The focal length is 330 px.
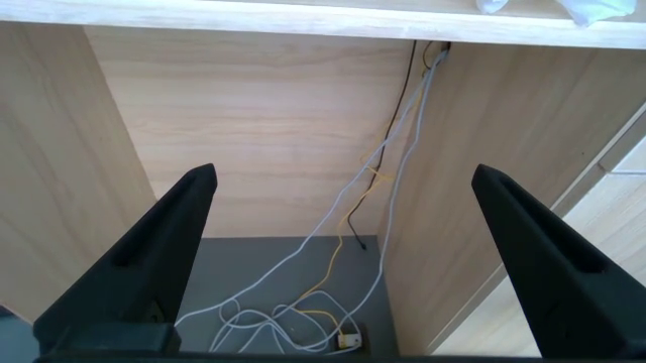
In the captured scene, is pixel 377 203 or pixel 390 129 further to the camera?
pixel 377 203

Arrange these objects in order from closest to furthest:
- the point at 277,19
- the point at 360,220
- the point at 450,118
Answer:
the point at 277,19 < the point at 450,118 < the point at 360,220

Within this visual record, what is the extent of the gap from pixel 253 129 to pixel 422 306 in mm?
600

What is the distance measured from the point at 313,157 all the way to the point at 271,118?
0.167m

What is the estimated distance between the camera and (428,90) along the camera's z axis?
29.55 inches

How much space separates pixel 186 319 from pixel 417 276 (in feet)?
2.221

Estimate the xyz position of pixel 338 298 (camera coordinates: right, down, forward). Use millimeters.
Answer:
(59, 328, 1055)

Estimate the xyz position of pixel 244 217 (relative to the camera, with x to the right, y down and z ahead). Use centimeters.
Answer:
(-24.3, 7.6, 109.6)

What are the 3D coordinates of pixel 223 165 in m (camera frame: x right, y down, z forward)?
(-0.266, -0.078, 0.933)

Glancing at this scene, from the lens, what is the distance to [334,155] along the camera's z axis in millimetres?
923

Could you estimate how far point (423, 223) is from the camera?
80.0 centimetres

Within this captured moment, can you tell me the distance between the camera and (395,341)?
0.996 metres

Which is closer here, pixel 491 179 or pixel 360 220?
pixel 491 179

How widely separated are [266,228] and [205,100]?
1.671 feet

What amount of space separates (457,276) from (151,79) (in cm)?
75.9

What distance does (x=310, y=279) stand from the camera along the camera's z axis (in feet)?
3.544

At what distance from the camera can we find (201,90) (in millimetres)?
756

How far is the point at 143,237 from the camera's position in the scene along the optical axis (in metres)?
0.091

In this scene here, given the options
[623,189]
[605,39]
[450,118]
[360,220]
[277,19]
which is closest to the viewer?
[277,19]

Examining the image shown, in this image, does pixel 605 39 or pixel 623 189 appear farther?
pixel 623 189

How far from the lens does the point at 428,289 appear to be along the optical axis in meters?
0.783

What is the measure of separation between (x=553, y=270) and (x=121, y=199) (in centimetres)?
88.3

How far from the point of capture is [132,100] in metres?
0.763
